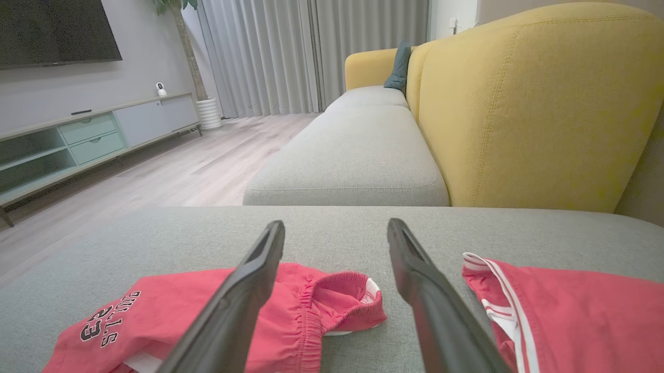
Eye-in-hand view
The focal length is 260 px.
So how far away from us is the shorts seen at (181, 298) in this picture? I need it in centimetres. About 26.6 cm
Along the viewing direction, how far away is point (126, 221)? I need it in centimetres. About 54.5 cm
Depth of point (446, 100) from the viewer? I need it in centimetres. About 73.3 cm
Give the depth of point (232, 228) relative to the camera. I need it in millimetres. About 452 mm
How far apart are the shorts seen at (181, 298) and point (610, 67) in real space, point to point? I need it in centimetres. About 69.4 cm
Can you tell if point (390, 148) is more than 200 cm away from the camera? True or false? False
